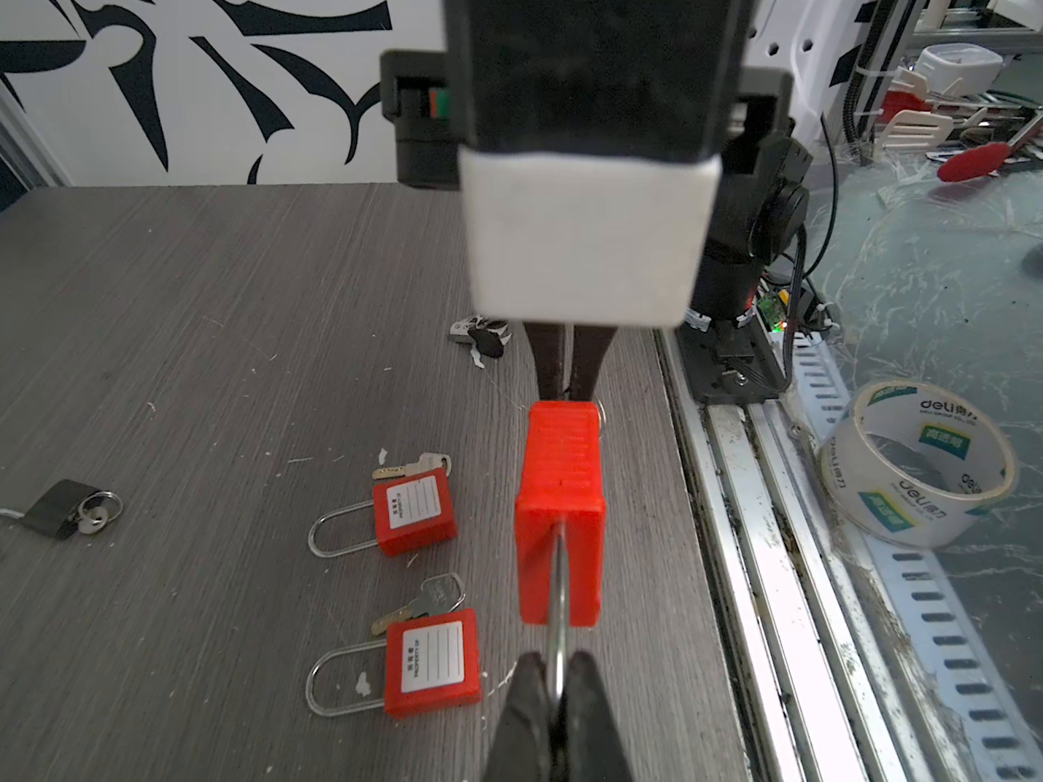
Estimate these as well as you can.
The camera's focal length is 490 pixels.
Going left to right through the image, is the tape roll the first of the red padlock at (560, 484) and the tape roll you would count?
no
If the goal is to get the tape roll farther from the photo's vertical midline, should I tap its right or left side?
left
